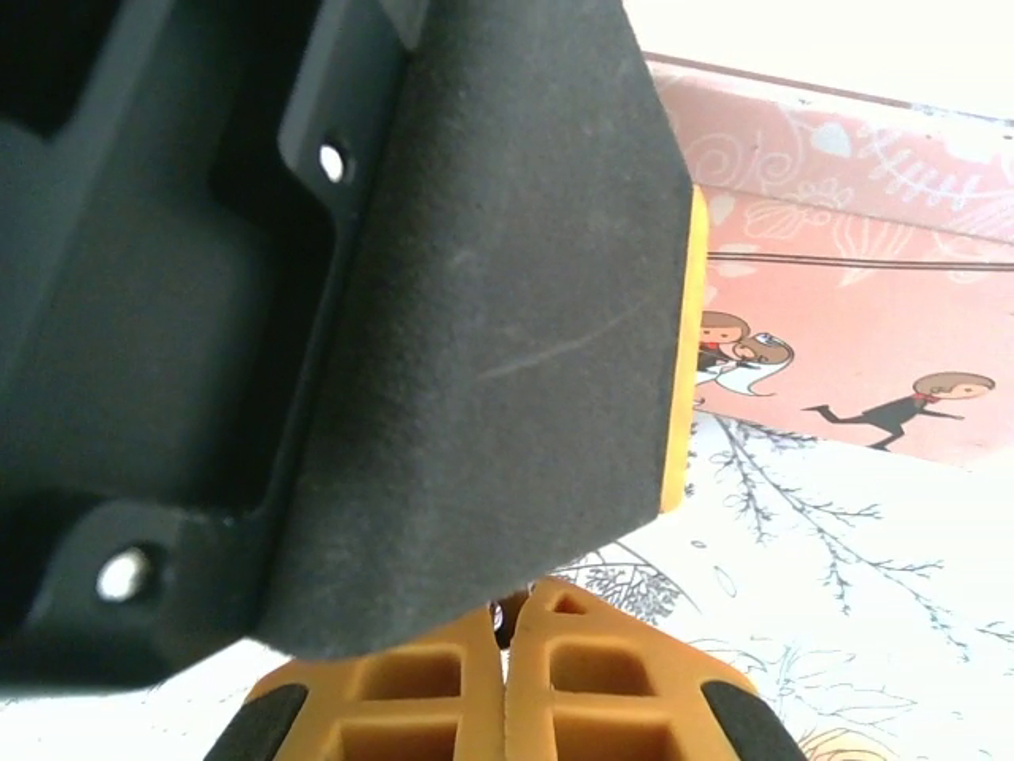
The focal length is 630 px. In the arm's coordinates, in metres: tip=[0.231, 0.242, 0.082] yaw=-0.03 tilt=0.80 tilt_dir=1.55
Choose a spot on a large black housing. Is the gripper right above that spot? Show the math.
Large black housing: pixel (319, 317)
Where the gripper would land: (512, 606)
Gap right in the image ≈ -0.011 m
Gap up in the image ≈ 0.017 m
Image right, in the arm's axes = (cos(yaw), sin(yaw)) = (cos(-0.03), sin(-0.03)) = (1.000, -0.030)
Image up, in the arm's axes = (-sin(yaw), cos(yaw)) = (0.030, 1.000)
Move = gap right × image right + gap up × image up = -0.011 × (1.000, -0.030) + 0.017 × (0.030, 1.000) = (-0.010, 0.017) m
Target = tip + move = (0.231, 0.242) + (-0.010, 0.017) = (0.221, 0.259) m
Distance to move = √((-0.010)² + 0.017²) = 0.01972 m
Lined up (within 0.02 m)? 0.01972 < 0.02, so yes
